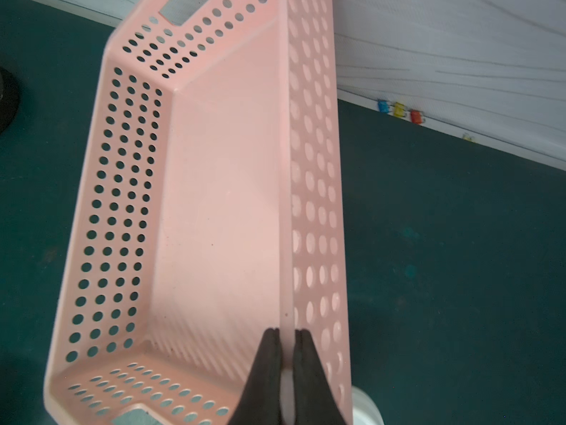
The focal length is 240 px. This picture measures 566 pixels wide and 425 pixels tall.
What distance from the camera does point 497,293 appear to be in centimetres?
28.7

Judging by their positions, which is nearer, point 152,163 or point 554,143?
point 152,163

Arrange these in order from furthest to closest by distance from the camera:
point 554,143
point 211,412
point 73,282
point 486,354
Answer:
point 554,143
point 486,354
point 73,282
point 211,412

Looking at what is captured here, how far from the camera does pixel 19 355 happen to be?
0.893 ft

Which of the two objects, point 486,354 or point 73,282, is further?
point 486,354

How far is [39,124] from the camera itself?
0.329 metres

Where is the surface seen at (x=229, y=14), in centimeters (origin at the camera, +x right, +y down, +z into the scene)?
(-4.9, -16.8, 21.5)

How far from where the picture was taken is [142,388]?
0.189m

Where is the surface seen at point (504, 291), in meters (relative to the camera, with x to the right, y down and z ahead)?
(0.260, 0.086, 0.287)

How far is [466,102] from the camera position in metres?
0.293

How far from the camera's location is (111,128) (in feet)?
0.780

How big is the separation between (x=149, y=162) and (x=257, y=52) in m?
0.157

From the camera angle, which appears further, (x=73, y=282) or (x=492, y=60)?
(x=492, y=60)

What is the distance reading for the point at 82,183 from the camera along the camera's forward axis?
0.218 metres

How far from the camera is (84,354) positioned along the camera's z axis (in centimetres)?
20.6

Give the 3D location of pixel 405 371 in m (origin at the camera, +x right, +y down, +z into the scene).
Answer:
(0.136, 0.165, 0.272)

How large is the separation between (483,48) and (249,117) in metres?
0.233

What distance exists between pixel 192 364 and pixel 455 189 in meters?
0.348

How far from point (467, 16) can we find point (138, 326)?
16.03 inches

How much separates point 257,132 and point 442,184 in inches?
9.88

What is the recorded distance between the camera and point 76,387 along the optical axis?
0.189 metres

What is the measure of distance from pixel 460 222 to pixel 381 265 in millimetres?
111

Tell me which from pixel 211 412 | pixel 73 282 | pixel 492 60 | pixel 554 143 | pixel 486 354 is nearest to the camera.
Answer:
pixel 211 412
